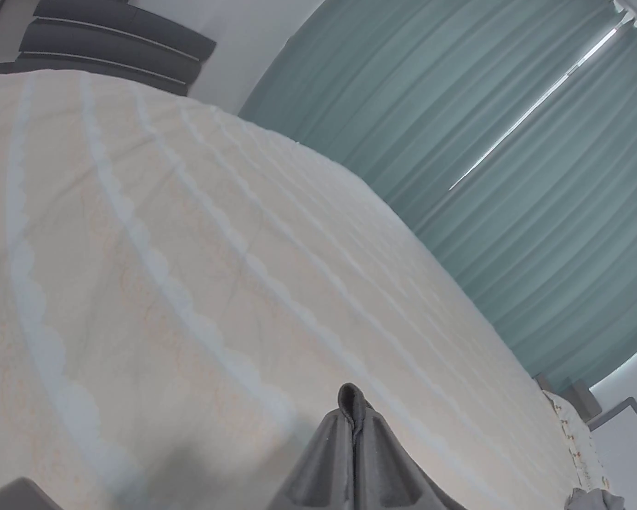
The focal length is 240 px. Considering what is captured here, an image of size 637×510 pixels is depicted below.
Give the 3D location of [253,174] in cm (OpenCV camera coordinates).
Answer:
(-9.1, -11.1, 32.7)

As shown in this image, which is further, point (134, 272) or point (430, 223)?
point (430, 223)

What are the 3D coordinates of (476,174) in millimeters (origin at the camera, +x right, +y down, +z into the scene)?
(847, -470, 1124)

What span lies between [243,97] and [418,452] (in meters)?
2.317

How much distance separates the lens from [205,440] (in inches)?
3.24

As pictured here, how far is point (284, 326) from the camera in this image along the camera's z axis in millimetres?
166

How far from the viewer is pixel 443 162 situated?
3.949 feet

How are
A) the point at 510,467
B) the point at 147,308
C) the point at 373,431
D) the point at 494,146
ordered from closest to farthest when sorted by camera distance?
the point at 373,431, the point at 147,308, the point at 510,467, the point at 494,146

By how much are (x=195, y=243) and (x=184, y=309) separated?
59 millimetres

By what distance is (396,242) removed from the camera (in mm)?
608

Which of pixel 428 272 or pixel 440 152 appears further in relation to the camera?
pixel 440 152

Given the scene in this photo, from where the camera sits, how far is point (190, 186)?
0.216m

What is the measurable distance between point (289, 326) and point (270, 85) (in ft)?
6.824

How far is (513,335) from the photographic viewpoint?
1105 millimetres

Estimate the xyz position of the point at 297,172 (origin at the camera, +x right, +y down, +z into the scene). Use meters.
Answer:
(-0.043, -0.163, 0.471)

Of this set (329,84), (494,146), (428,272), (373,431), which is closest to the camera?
(373,431)

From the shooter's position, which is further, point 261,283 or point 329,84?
point 329,84

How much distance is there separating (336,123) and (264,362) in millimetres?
1646

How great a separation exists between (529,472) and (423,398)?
12.60 inches

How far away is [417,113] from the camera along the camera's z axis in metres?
1.232

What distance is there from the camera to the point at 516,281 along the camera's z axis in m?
1.078

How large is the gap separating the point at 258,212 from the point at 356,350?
0.176m

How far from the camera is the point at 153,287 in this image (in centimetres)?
12.4
